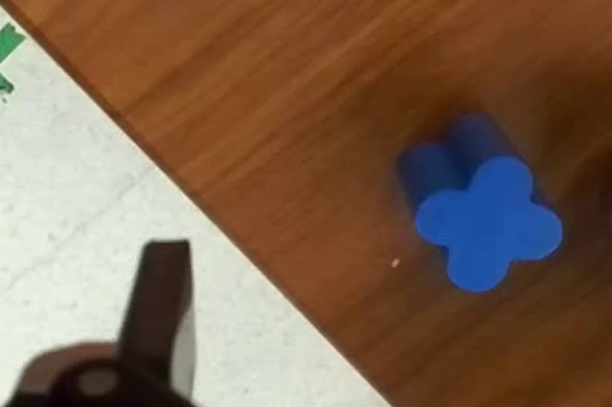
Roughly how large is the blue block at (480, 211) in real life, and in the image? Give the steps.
Real span ~ 4.5 cm
Opposite edges: (439, 140), (511, 264)
Span in pixels = sqrt((511 - 439)**2 + (264 - 140)**2) = 143 px
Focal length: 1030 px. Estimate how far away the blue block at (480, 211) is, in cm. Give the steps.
Distance = focal length * real span / span in pixels = 1030 * 4.5 / 143 = 32.4 cm
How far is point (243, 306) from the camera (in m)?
1.168
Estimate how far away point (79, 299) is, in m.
1.158
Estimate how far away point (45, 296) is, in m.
1.154
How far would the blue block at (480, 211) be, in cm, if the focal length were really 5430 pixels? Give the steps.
Distance = focal length * real span / span in pixels = 5430 * 4.5 / 143 = 170.9 cm
